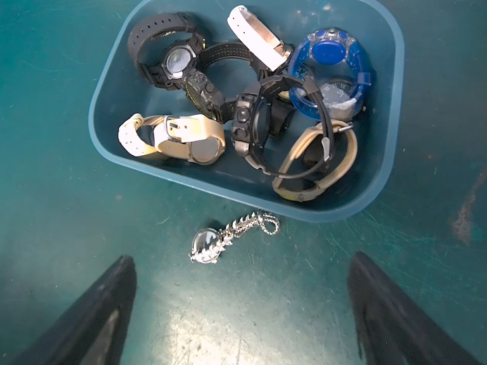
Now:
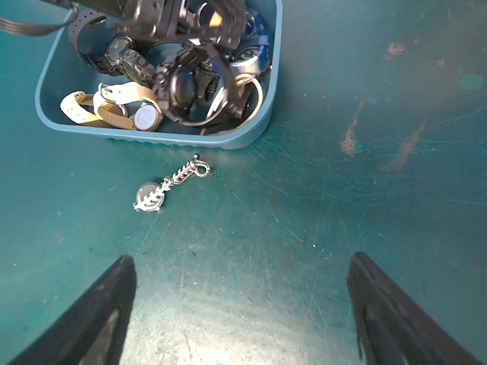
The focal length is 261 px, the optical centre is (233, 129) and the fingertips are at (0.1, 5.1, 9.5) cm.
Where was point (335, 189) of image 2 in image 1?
[440, 282]
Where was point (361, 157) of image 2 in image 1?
[479, 247]
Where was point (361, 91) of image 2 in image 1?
[483, 157]
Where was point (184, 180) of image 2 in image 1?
[246, 231]
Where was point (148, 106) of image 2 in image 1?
[212, 139]
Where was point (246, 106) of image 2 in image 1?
[332, 157]
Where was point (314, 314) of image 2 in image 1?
out of view
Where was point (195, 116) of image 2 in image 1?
[264, 156]
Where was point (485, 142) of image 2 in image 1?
out of view
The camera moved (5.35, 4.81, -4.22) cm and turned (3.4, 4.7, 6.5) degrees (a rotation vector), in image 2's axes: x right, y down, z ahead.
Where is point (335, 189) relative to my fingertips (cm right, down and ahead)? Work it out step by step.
In image 1: (440, 282)
Lens distortion: small
With the camera's turn undone = (440, 282) rotated by (-3.4, -4.7, -6.5) degrees = (429, 270)
Shift in x = 429 − 335 = 94 px
Pixels from centre = 429 − 233 = 196 px
Depth = (focal length × move right − pixels from centre × move ahead) / shift = (261 × 5.35 − 196 × (-4.22)) / 94 = (1396.35 − (-827.12)) / 94 = 2223.47 / 94 = 23.7 cm
Right of the camera ≈ 9.2 cm
Down from the camera ≈ 5.1 cm
Offset = (right, down, depth) − fingertips = (9.2, 5.1, 23.7) − (0.1, 5.1, 9.5) = (9.1, 0.0, 14.2) cm
Between the fingers? no
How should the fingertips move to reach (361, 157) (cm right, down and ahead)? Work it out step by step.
In image 1: (479, 247)
Lens distortion: small
With the camera's turn undone = (479, 247) rotated by (-3.4, -4.7, -6.5) degrees = (458, 230)
Shift in x = 458 − 361 = 97 px
Pixels from centre = 458 − 233 = 225 px
Depth = (focal length × move right − pixels from centre × move ahead) / shift = (261 × 5.35 − 225 × (-4.22)) / 97 = (1396.35 − (-949.5)) / 97 = 2345.85 / 97 = 24.2 cm
Right of the camera ≈ 11.8 cm
Down from the camera ≈ 2.4 cm
Offset = (right, down, depth) − fingertips = (11.8, 2.4, 24.2) − (0.1, 5.1, 9.5) = (11.7, -2.7, 14.7) cm
Between the fingers? no
